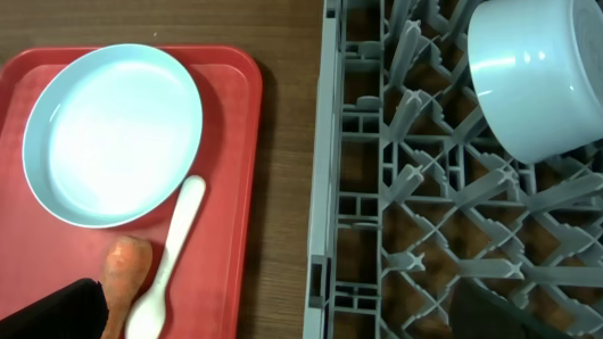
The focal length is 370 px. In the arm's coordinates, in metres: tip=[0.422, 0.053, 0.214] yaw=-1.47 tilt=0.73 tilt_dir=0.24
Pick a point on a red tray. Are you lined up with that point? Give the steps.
Red tray: pixel (14, 255)
Spot straight below the gripper: (301, 286)
Error right in the image ~ -0.281 m
Error up in the image ~ 0.022 m
Image right, in the arm's axes = (cos(yaw), sin(yaw)) = (cos(-1.47), sin(-1.47)) = (0.101, -0.995)
Image up, in the arm's axes = (-sin(yaw), cos(yaw)) = (0.995, 0.101)
Move = error right * image right + error up * image up = -0.281 * (0.101, -0.995) + 0.022 * (0.995, 0.101) = (-0.006, 0.282) m
New position = tip + move = (0.422, 0.053) + (-0.006, 0.282) = (0.416, 0.335) m
Distance to move = sqrt((-0.006)**2 + 0.282**2) = 0.282 m
Lined up (within 0.02 m)? 0.282 >= 0.02, so no
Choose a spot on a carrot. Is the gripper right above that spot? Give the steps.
Carrot: pixel (127, 261)
Spot straight below the gripper: (301, 286)
Error right in the image ~ -0.142 m
Error up in the image ~ 0.016 m
Image right, in the arm's axes = (cos(yaw), sin(yaw)) = (cos(-1.47), sin(-1.47)) = (0.101, -0.995)
Image up, in the arm's axes = (-sin(yaw), cos(yaw)) = (0.995, 0.101)
Move = error right * image right + error up * image up = -0.142 * (0.101, -0.995) + 0.016 * (0.995, 0.101) = (0.002, 0.143) m
New position = tip + move = (0.422, 0.053) + (0.002, 0.143) = (0.424, 0.196) m
Distance to move = sqrt(0.002**2 + 0.143**2) = 0.143 m
Lined up (within 0.02 m)? 0.143 >= 0.02, so no
